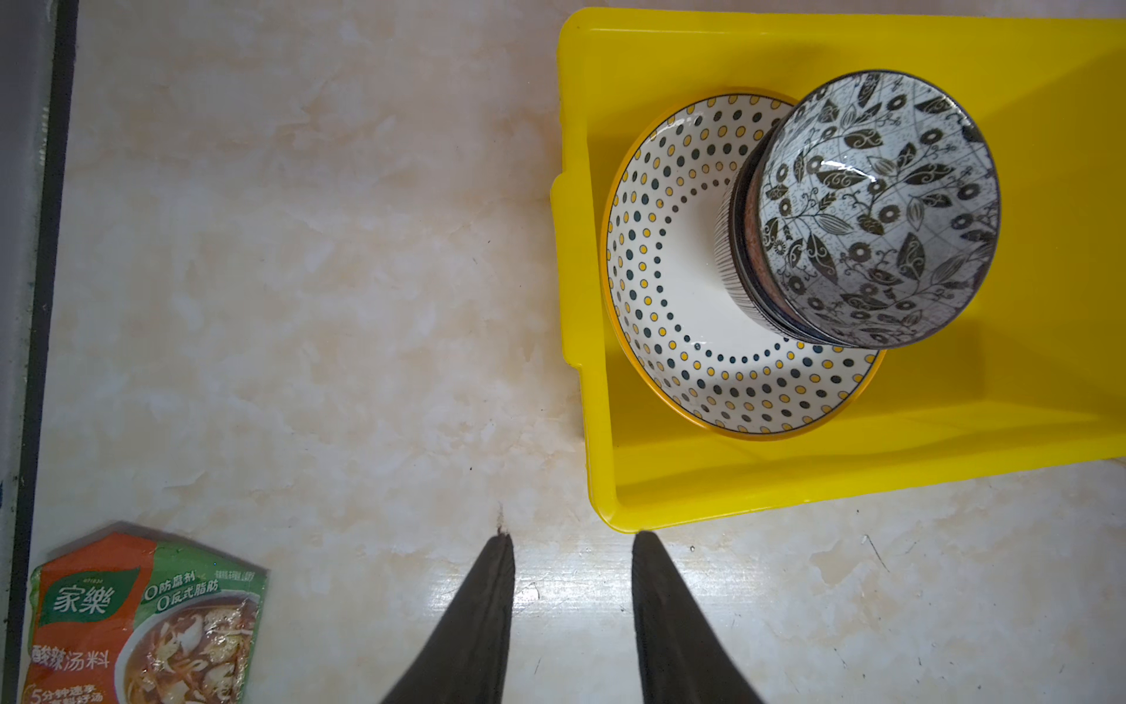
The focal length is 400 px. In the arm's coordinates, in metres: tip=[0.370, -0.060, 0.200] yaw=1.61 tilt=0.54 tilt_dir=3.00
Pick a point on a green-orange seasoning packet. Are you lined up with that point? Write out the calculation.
Green-orange seasoning packet: at (142, 632)
Going straight down, the gripper lands at: (537, 431)
Error right in the image ≈ -0.238 m
Error up in the image ≈ -0.104 m
Image right, in the arm's axes = (cos(yaw), sin(yaw)) = (cos(1.61), sin(1.61)) = (-0.039, 0.999)
Image up, in the arm's axes = (-sin(yaw), cos(yaw)) = (-0.999, -0.039)
Move = error right × image right + error up × image up = -0.238 × (-0.039, 0.999) + (-0.104) × (-0.999, -0.039) = (0.113, -0.234) m
Target = tip + move = (0.370, -0.060) + (0.113, -0.234) = (0.483, -0.294) m
Length of the move = √(0.113² + (-0.234)²) = 0.260 m
Lined up (within 0.02 m)? 0.260 ≥ 0.02, so no
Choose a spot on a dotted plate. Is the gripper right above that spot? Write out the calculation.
Dotted plate: at (748, 382)
Going straight down, the gripper lands at: (537, 431)
Error right in the image ≈ 0.140 m
Error up in the image ≈ 0.033 m
Image right, in the arm's axes = (cos(yaw), sin(yaw)) = (cos(1.61), sin(1.61)) = (-0.039, 0.999)
Image up, in the arm's axes = (-sin(yaw), cos(yaw)) = (-0.999, -0.039)
Move = error right × image right + error up × image up = 0.140 × (-0.039, 0.999) + 0.033 × (-0.999, -0.039) = (-0.038, 0.139) m
Target = tip + move = (0.370, -0.060) + (-0.038, 0.139) = (0.332, 0.079) m
Length of the move = √((-0.038)² + 0.139²) = 0.144 m
Lined up (within 0.02 m)? 0.144 ≥ 0.02, so no
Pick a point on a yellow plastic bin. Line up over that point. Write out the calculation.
Yellow plastic bin: at (999, 397)
Going straight down, the gripper lands at: (537, 431)
Error right in the image ≈ 0.374 m
Error up in the image ≈ 0.016 m
Image right, in the arm's axes = (cos(yaw), sin(yaw)) = (cos(1.61), sin(1.61)) = (-0.039, 0.999)
Image up, in the arm's axes = (-sin(yaw), cos(yaw)) = (-0.999, -0.039)
Move = error right × image right + error up × image up = 0.374 × (-0.039, 0.999) + 0.016 × (-0.999, -0.039) = (-0.031, 0.373) m
Target = tip + move = (0.370, -0.060) + (-0.031, 0.373) = (0.339, 0.313) m
Length of the move = √((-0.031)² + 0.373²) = 0.374 m
Already lined up (within 0.02 m)? 0.374 ≥ 0.02, so no
